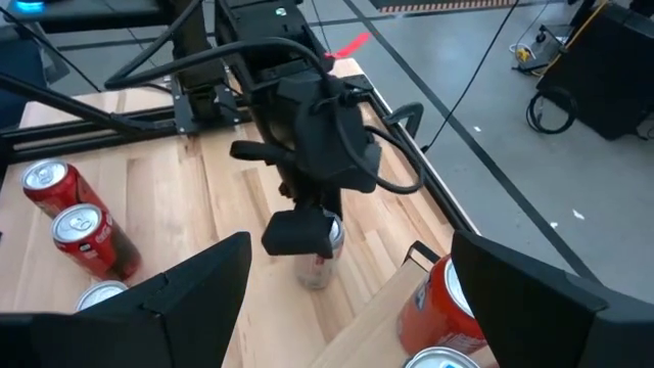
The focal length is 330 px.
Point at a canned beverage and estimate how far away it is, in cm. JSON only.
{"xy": [92, 239], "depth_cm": 39.4}
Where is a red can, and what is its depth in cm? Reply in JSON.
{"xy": [436, 322], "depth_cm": 24.0}
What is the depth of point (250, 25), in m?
0.270
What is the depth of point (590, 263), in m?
1.560
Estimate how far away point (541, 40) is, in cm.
287.6
